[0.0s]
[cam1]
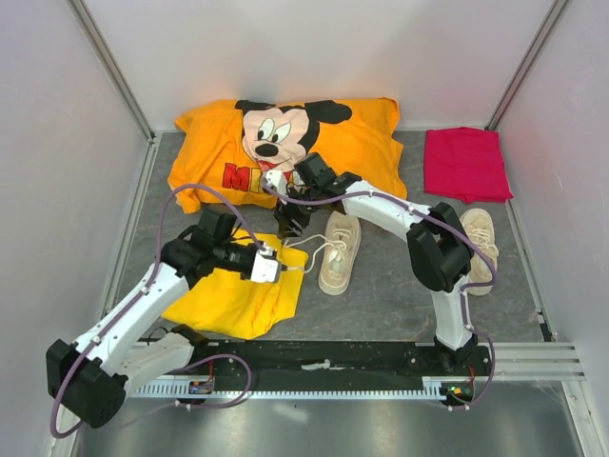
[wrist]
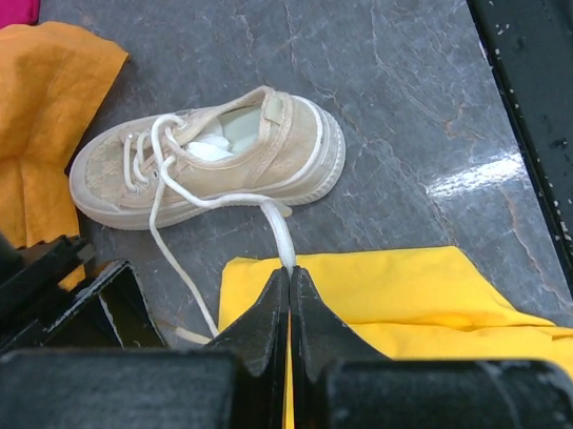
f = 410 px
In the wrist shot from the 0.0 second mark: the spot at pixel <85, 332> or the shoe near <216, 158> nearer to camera Pretty sure it's the spot at pixel <85, 332>.
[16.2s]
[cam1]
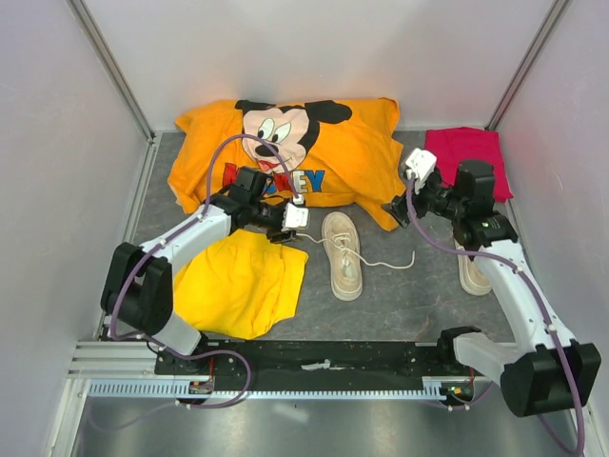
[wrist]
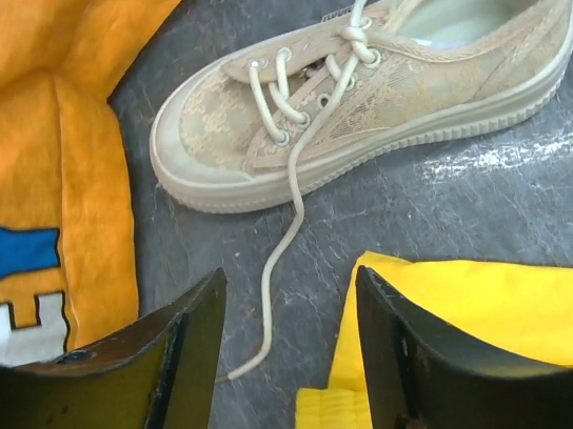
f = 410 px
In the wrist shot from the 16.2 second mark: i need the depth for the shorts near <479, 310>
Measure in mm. Roughly 222 mm from the viewpoint.
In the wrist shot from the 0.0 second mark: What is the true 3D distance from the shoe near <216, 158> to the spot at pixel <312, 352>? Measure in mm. Roughly 224 mm in a straight line.
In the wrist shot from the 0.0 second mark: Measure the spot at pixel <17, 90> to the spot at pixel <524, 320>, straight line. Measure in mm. Close to 426 mm.
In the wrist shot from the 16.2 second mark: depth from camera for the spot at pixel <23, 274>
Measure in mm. I'd say 231 mm.
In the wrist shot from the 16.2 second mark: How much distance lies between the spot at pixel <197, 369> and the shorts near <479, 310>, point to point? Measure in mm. Roughly 174 mm in a straight line.
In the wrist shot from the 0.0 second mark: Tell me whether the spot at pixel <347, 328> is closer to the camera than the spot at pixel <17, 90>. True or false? true
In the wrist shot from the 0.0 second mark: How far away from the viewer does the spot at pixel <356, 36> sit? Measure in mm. I'd estimate 343 mm.
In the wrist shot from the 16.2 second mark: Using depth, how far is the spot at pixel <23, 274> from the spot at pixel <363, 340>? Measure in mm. Straight line: 197 mm.
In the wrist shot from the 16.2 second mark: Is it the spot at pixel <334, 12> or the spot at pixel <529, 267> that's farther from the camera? The spot at pixel <334, 12> lies farther out.
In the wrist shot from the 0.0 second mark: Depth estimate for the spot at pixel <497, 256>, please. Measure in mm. I'd estimate 274 mm.
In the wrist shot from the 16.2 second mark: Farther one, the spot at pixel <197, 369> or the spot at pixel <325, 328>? The spot at pixel <325, 328>, I'd say.
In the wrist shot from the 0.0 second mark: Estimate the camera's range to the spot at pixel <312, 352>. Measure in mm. That's 77 mm.
